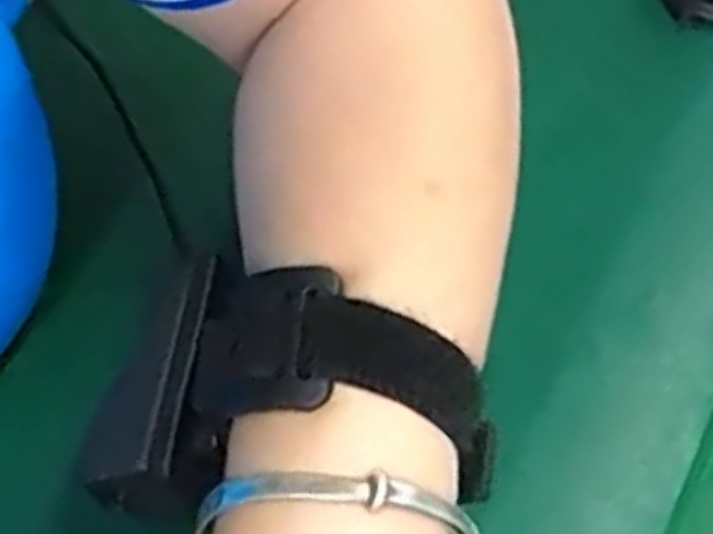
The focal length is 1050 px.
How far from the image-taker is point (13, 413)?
336mm

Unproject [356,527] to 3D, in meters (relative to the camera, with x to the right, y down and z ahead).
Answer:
(0.001, 0.057, 0.222)

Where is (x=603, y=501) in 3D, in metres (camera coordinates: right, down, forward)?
(0.075, 0.072, 0.309)

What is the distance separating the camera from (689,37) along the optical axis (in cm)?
42.3

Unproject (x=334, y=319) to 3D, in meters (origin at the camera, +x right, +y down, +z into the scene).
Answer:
(-0.004, 0.013, 0.240)

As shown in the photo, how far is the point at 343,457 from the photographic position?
228mm

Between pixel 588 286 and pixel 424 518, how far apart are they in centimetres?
14.7

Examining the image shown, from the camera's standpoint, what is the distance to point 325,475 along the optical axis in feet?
0.741

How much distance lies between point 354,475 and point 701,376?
156mm

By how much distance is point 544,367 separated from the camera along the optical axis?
0.332m

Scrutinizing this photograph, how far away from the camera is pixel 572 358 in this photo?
33.3 centimetres

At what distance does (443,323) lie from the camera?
246 millimetres

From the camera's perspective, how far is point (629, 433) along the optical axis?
1.049ft

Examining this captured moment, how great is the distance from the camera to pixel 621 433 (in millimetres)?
320
